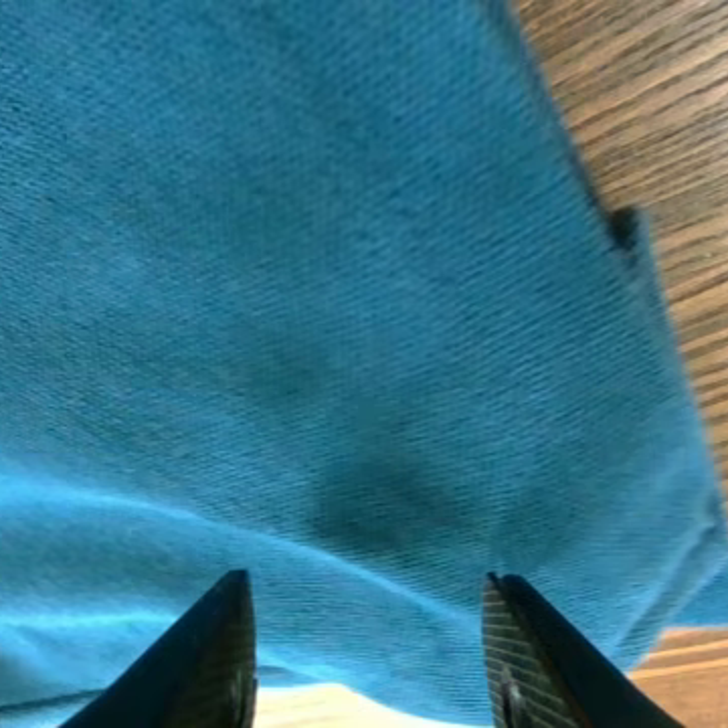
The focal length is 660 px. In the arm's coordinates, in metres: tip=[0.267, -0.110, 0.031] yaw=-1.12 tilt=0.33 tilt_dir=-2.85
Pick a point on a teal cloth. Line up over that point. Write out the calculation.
Teal cloth: pixel (203, 302)
Going straight down, the gripper lands at: (396, 414)
Offset right in the image ≈ -0.032 m
Offset up in the image ≈ 0.023 m
Image right, in the arm's axes = (cos(yaw), sin(yaw)) = (cos(-1.12), sin(-1.12)) = (0.436, -0.900)
Image up, in the arm's axes = (-sin(yaw), cos(yaw)) = (0.900, 0.436)
Move = offset right · image right + offset up · image up = -0.032 · (0.436, -0.900) + 0.023 · (0.900, 0.436) = (0.007, 0.039) m
Goal = tip + move = (0.267, -0.110) + (0.007, 0.039) = (0.274, -0.071) m
Length of the move = √(0.007² + 0.039²) = 0.040 m
Lined up to begin with (within 0.02 m)? 0.040 ≥ 0.02, so no
